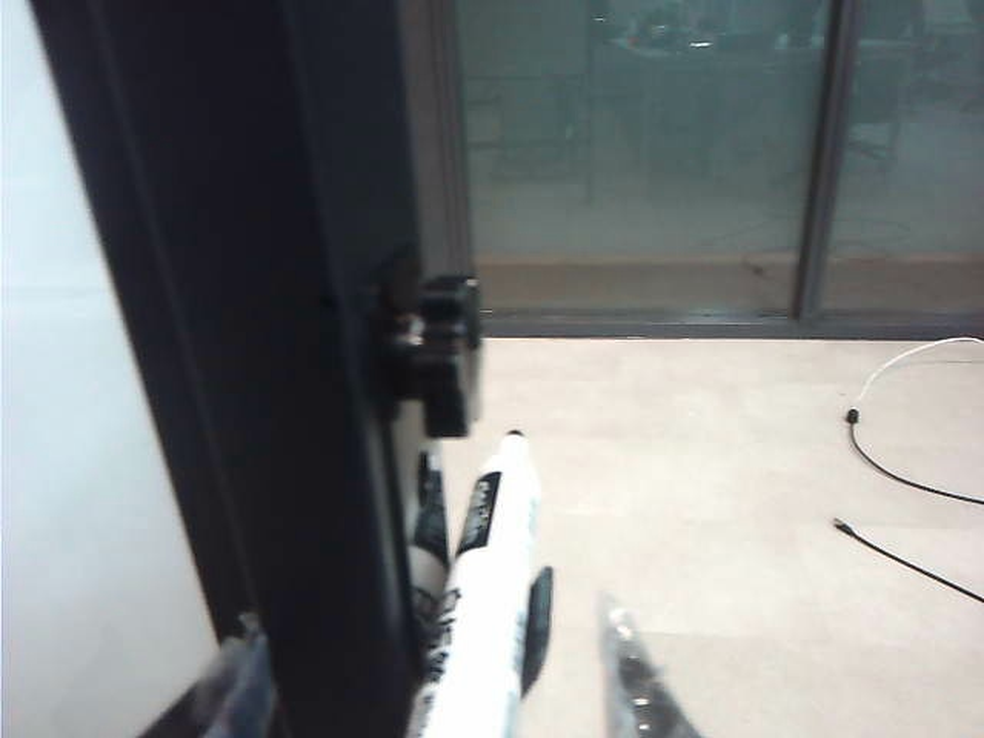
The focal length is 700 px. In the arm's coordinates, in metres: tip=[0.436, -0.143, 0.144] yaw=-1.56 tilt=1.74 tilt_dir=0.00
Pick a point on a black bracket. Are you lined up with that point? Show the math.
Black bracket: pixel (440, 346)
Going straight down, the gripper lands at: (438, 681)
Offset right in the picture: about 0.003 m
Offset up in the picture: about 0.007 m
Picture right, in the arm's axes = (cos(yaw), sin(yaw)) = (cos(-1.56), sin(-1.56)) = (0.011, -1.000)
Picture up, in the arm's axes = (-sin(yaw), cos(yaw)) = (1.000, 0.011)
Move = offset right * picture right + offset up * picture up = 0.003 * (0.011, -1.000) + 0.007 * (1.000, 0.011) = (0.007, -0.003) m
Target = tip + move = (0.436, -0.143) + (0.007, -0.003) = (0.443, -0.146) m
Distance to move = sqrt(0.007^2 + (-0.003)^2) = 0.008 m
Lined up (within 0.02 m)? 0.008 < 0.02, so yes
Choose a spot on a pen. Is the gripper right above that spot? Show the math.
Pen: pixel (480, 614)
Going straight down, the gripper lands at: (438, 681)
Offset right in the picture: about 0.005 m
Offset up in the picture: about 0.013 m
Picture right, in the arm's axes = (cos(yaw), sin(yaw)) = (cos(-1.56), sin(-1.56)) = (0.011, -1.000)
Picture up, in the arm's axes = (-sin(yaw), cos(yaw)) = (1.000, 0.011)
Move = offset right * picture right + offset up * picture up = 0.005 * (0.011, -1.000) + 0.013 * (1.000, 0.011) = (0.013, -0.005) m
Target = tip + move = (0.436, -0.143) + (0.013, -0.005) = (0.449, -0.148) m
Distance to move = sqrt(0.013^2 + (-0.005)^2) = 0.014 m
Lined up (within 0.02 m)? 0.014 < 0.02, so yes
